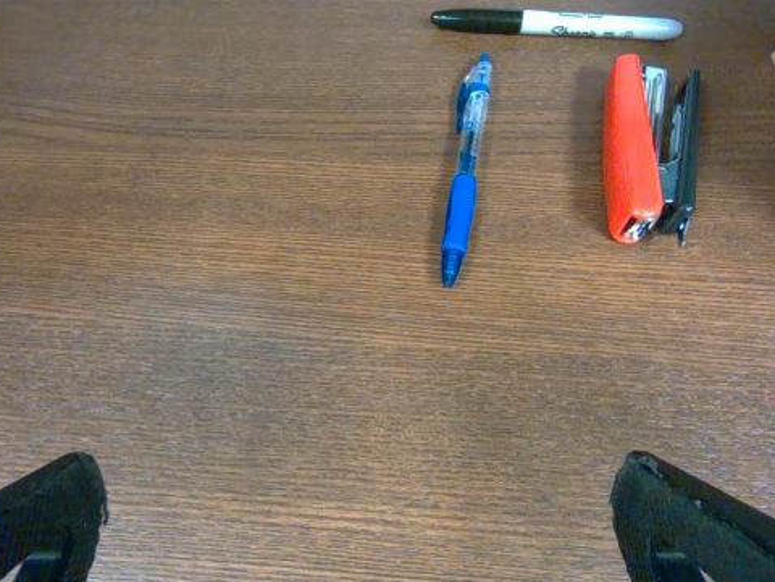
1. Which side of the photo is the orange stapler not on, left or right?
Left
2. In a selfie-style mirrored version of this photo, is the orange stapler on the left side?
Yes
